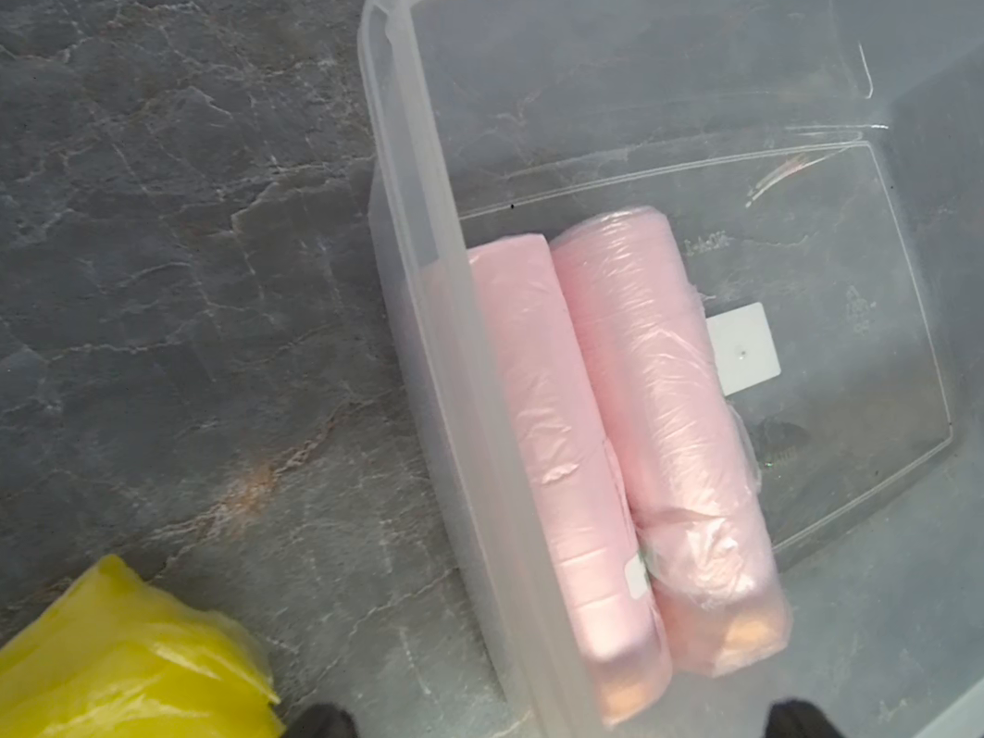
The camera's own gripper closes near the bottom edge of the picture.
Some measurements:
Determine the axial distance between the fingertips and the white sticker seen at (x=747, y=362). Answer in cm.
17.5
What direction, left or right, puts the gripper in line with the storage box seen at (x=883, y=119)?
right
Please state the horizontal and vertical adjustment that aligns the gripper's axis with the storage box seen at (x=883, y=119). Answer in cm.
right 16.7, then up 5.8
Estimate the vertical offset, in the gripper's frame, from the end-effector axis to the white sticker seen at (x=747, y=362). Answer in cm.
down 2.3
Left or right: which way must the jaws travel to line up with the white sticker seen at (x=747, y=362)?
right
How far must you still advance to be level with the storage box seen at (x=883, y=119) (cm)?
26.8
